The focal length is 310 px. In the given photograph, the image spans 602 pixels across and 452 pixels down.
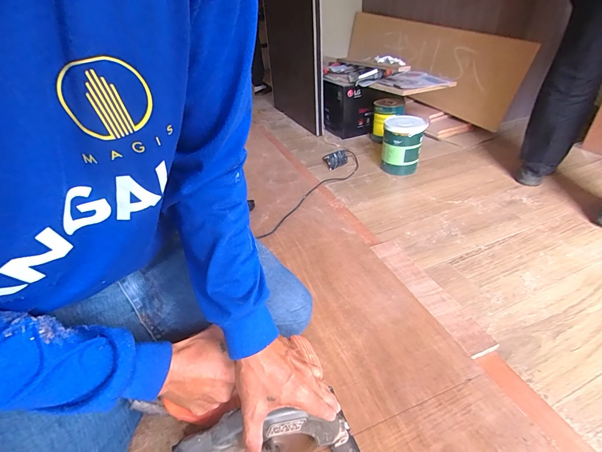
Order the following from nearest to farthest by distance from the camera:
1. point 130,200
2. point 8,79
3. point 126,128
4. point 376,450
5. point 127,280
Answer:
point 8,79, point 126,128, point 130,200, point 127,280, point 376,450

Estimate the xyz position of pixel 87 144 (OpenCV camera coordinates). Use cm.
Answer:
(-15.9, -6.1, 23.2)

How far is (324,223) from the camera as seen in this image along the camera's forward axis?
1.052 m

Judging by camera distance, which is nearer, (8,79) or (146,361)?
(8,79)

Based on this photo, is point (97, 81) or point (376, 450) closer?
point (97, 81)

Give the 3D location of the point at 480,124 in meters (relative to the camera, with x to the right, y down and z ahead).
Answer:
(0.920, -0.517, 1.592)

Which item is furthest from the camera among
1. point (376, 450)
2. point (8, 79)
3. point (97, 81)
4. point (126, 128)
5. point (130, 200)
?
point (376, 450)

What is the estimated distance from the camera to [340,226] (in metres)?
1.037

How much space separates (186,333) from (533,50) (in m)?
1.663

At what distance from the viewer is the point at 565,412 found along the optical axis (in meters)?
0.572

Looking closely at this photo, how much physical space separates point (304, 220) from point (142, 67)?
0.877 metres

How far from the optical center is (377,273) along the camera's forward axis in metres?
0.844

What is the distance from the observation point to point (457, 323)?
0.709 m

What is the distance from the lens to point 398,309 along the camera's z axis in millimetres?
735

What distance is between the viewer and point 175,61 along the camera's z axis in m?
0.224

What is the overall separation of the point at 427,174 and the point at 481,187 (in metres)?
0.240

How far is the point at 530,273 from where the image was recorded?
0.855 m

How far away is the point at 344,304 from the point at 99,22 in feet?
2.265

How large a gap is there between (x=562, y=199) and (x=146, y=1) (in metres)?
1.392

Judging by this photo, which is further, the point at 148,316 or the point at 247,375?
the point at 148,316

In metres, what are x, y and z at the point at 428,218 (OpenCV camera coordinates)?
(0.465, -0.028, 1.140)

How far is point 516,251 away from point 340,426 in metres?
0.787

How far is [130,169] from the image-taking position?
0.861 feet
